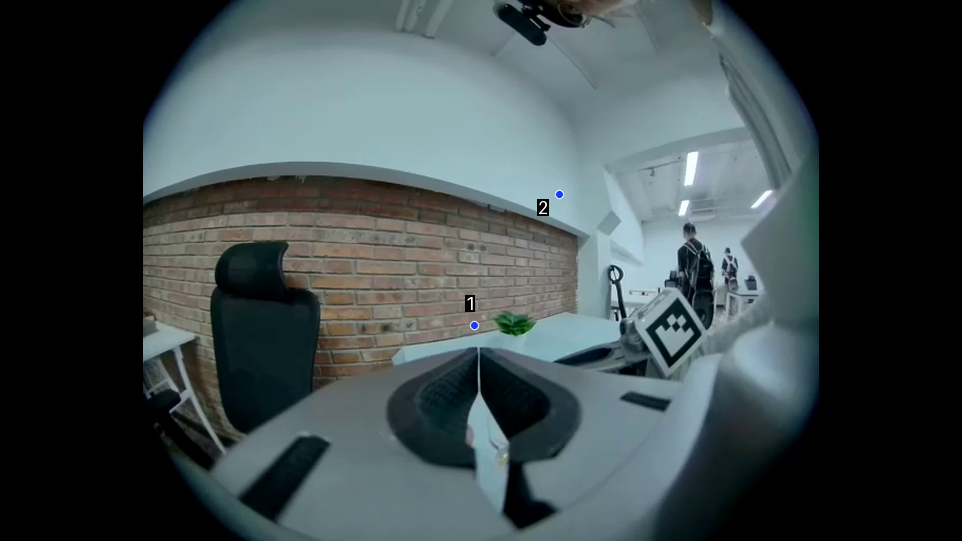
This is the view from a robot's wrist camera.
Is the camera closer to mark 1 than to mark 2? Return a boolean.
true

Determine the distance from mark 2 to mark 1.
102.2 centimetres

